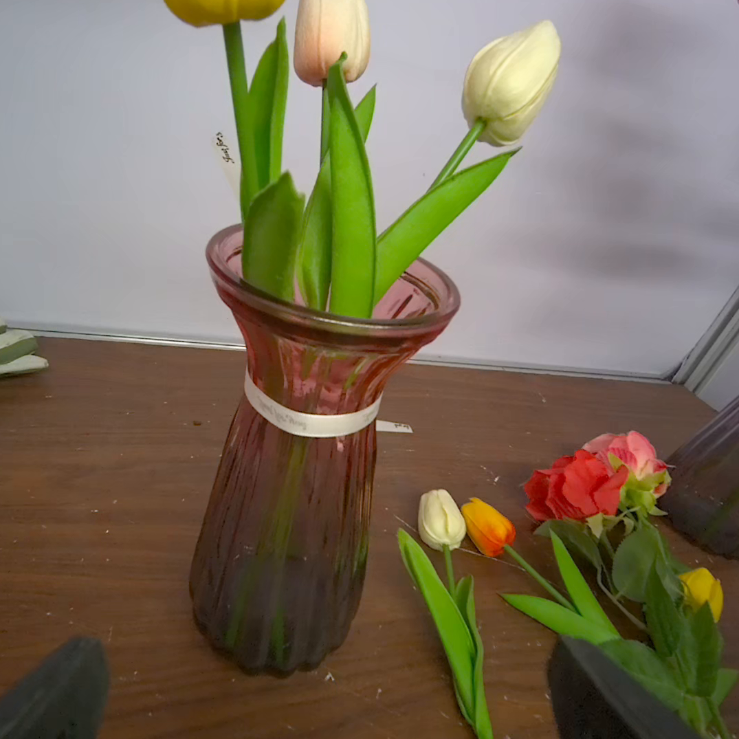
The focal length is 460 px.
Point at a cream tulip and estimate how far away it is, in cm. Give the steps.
Pixel: (511, 69)
Edge pixels: (475, 56), (546, 98)
Size in the image = √((546 - 475)² + (98 - 56)²) = 82 px
Physical size ≈ 3.4 cm
Distance = focal length · physical size / size in the image = 460 · 3.4 / 82 = 19.1 cm
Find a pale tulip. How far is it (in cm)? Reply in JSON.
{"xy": [442, 528], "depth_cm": 35.5}
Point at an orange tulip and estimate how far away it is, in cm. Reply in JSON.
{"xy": [493, 531], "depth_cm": 36.5}
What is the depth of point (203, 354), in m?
0.507
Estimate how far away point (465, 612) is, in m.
0.311
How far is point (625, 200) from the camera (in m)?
0.558
